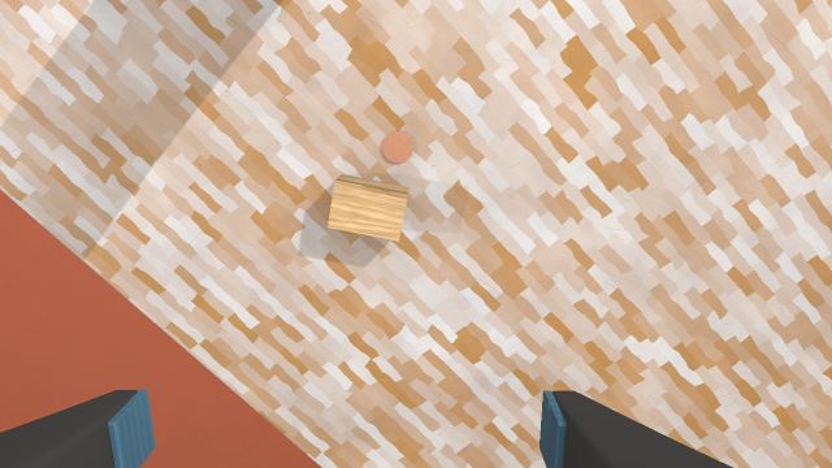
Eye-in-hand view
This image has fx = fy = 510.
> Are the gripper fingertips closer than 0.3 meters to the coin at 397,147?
yep
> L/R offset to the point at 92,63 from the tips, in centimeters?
Should be 20.1 centimeters to the left.
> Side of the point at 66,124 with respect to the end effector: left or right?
left
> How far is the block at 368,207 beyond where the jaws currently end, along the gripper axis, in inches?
Still 8.6 inches.
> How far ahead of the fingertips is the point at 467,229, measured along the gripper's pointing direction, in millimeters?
246 millimeters.
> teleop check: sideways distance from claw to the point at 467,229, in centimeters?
5.5 centimeters to the right.
